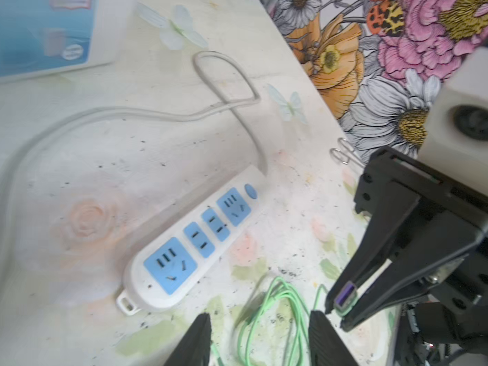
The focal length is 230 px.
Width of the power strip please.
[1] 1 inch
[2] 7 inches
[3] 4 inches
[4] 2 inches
[4] 2 inches
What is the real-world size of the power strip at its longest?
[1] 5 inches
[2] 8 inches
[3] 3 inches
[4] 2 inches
[2] 8 inches
